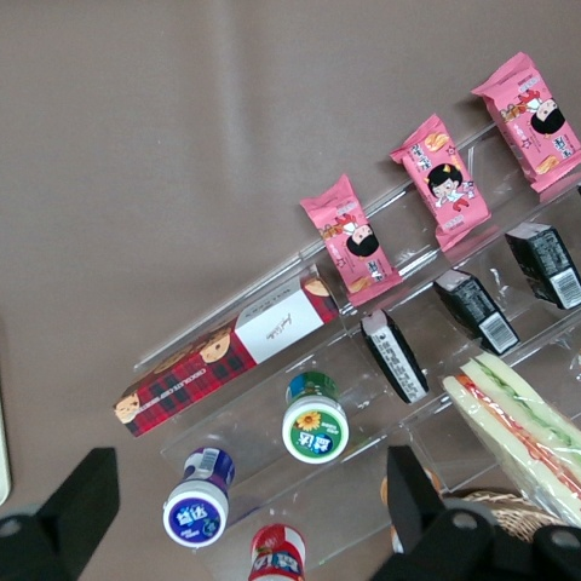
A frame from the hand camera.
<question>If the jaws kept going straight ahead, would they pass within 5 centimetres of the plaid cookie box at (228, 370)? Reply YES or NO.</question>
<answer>NO</answer>
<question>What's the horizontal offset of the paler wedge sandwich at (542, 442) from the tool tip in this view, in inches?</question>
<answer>About 7.7 inches to the right.</answer>
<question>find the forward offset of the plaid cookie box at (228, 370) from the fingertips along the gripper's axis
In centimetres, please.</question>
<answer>The plaid cookie box at (228, 370): 27.9 centimetres.</answer>
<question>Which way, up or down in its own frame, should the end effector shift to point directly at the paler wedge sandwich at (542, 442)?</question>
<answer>Move down.</answer>
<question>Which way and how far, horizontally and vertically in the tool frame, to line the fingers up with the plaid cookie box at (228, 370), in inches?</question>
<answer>Shift 1.8 inches to the left and 2.3 inches down.</answer>
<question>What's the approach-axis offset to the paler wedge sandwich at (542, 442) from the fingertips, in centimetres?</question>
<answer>It's 17.5 centimetres.</answer>
